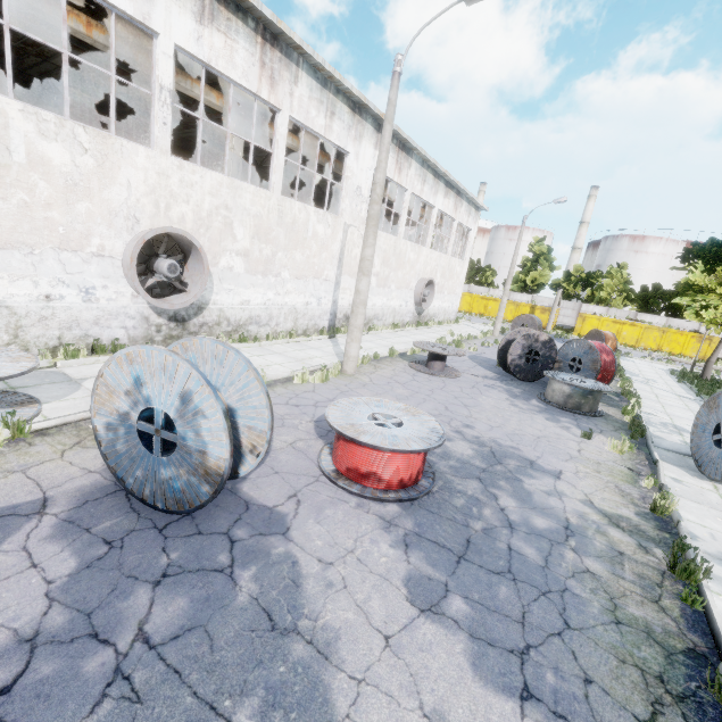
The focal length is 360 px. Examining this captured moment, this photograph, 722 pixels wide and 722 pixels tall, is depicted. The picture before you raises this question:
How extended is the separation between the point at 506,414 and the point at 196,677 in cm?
933

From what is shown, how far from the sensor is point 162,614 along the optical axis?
3308mm

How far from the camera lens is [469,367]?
15.6 metres

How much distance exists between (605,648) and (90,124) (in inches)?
1136

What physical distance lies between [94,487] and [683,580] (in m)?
7.89

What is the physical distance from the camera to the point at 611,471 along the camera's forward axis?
25.7 feet

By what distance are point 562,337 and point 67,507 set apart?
3980cm

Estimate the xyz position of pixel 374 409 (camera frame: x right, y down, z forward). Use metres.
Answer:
(0.25, 0.89, 6.64)

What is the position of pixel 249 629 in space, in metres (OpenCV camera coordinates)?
(-1.01, 2.43, 3.31)

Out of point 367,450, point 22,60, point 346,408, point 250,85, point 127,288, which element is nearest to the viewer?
point 367,450

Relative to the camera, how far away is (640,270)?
2572 inches

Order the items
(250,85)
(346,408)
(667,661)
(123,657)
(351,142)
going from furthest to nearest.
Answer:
(351,142) → (250,85) → (346,408) → (667,661) → (123,657)

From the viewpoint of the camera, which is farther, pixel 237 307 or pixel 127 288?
pixel 237 307

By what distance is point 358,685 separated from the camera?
3009 mm

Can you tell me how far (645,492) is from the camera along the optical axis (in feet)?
23.4

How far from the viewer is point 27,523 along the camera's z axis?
4037 millimetres

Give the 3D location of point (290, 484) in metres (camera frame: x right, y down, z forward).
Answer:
(-1.06, 1.87, 5.51)

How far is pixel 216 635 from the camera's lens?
10.5 feet

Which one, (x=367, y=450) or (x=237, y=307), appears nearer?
(x=367, y=450)

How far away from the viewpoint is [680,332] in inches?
1390

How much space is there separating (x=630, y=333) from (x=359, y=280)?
38.4 m

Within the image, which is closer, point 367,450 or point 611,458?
point 367,450

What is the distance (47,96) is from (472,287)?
4704cm
